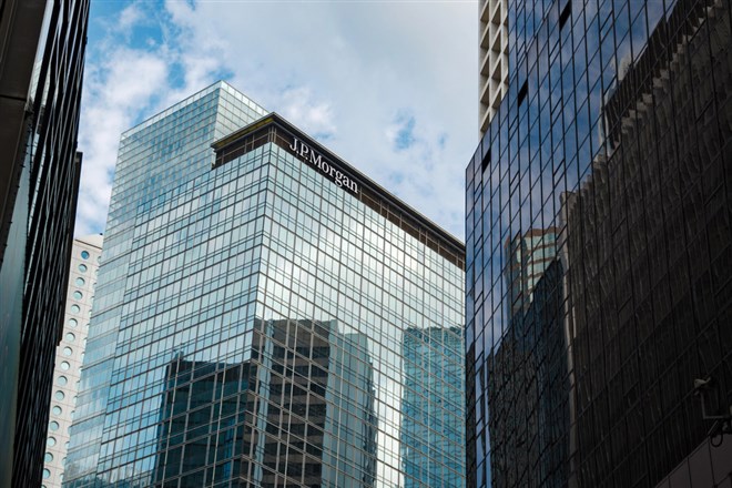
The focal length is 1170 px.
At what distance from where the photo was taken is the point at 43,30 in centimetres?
3069

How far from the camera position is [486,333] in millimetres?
69750

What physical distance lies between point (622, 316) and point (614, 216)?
4800 mm

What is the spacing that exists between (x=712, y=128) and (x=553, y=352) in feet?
61.8

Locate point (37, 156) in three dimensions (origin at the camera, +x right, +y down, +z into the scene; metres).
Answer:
(-9.97, -2.64, 35.38)

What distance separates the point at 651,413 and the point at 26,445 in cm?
3577

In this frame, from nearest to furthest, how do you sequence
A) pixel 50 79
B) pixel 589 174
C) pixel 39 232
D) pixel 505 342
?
pixel 50 79 < pixel 39 232 < pixel 589 174 < pixel 505 342

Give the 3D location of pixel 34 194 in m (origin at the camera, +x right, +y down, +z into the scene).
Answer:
(-10.76, -1.60, 37.94)

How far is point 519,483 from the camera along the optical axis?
192 feet

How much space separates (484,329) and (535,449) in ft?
47.5

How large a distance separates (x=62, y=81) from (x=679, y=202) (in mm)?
23099

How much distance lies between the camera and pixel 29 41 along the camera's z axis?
2880 cm

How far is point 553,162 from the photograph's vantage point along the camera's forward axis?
59844 mm

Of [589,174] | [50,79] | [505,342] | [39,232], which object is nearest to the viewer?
[50,79]

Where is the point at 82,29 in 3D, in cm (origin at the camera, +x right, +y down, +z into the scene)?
(-1333, -1010, 5491)

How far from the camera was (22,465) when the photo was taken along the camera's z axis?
62.7m

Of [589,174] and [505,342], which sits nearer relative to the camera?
[589,174]

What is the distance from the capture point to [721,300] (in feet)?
122

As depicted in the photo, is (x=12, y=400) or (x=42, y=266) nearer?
(x=12, y=400)

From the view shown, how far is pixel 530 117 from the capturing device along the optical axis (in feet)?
216

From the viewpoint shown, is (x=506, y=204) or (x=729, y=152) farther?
(x=506, y=204)

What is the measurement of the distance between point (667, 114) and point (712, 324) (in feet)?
32.7

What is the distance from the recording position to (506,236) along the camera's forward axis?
67812mm
